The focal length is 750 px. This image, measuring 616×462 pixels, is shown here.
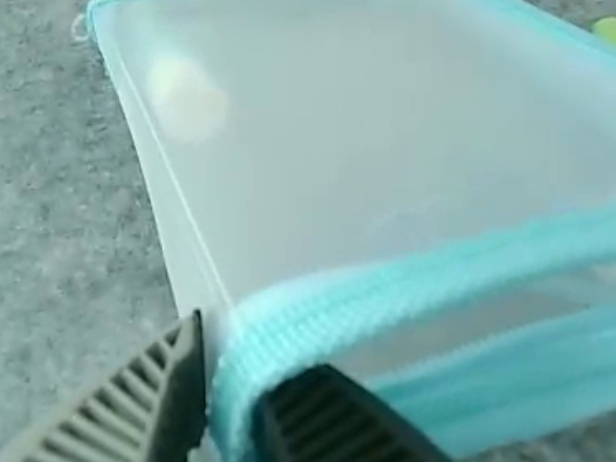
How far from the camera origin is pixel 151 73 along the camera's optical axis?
0.761ft

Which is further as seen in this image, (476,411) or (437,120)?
(437,120)

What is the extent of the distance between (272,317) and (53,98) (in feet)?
0.620

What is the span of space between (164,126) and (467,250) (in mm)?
114

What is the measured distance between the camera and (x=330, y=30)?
25.1 centimetres

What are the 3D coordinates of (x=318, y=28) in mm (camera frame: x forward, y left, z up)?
(252, -4, 69)

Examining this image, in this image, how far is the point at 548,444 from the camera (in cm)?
19.7

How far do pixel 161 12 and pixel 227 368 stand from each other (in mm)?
183

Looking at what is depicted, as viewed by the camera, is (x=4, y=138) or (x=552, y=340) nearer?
(x=552, y=340)

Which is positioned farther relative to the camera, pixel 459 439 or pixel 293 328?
pixel 459 439

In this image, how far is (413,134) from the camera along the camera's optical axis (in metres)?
0.210

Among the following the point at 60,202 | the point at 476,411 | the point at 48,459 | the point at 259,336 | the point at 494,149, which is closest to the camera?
the point at 48,459

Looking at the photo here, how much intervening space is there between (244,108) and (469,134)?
65 mm

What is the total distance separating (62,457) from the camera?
0.094 m

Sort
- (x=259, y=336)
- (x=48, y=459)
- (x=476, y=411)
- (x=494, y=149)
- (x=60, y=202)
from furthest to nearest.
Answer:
(x=60, y=202) → (x=494, y=149) → (x=476, y=411) → (x=259, y=336) → (x=48, y=459)

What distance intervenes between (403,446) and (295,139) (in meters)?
0.123

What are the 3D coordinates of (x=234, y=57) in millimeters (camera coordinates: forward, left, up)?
(239, 24, 56)

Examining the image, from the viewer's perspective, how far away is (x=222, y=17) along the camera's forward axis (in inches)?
10.14

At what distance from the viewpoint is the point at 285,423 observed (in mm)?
106

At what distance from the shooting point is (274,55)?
24.0 centimetres

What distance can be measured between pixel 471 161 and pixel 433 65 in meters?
0.048

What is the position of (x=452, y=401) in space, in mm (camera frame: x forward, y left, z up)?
(144, -27, -32)

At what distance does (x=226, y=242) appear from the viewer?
176 mm
